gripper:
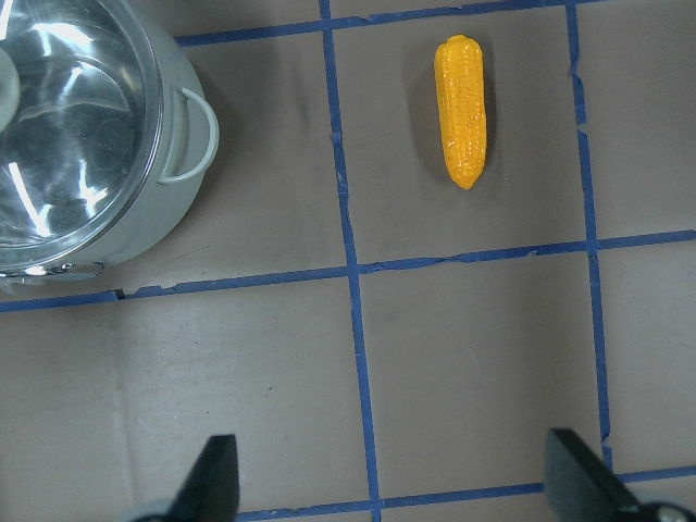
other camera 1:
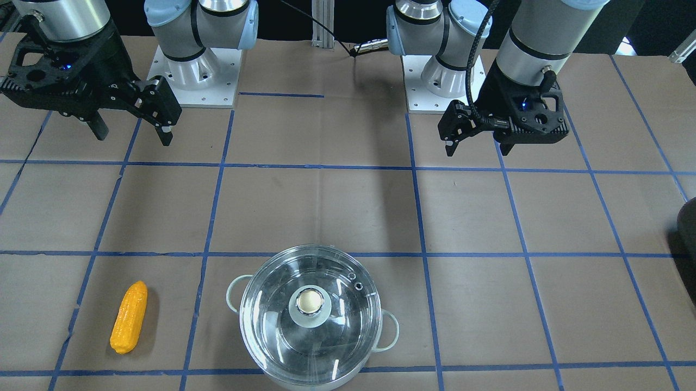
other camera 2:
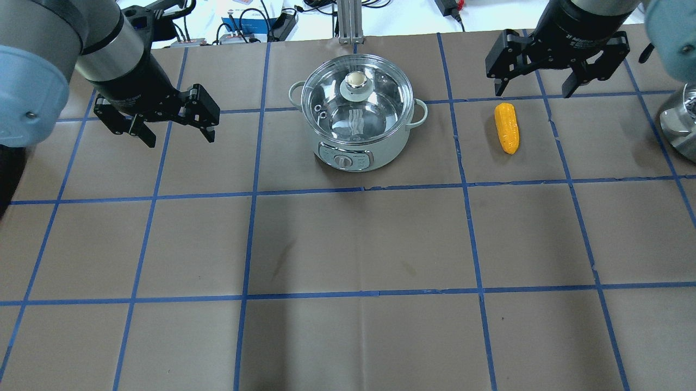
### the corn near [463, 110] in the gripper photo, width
43 mm.

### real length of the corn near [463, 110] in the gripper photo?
138 mm.

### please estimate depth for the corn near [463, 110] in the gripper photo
456 mm.

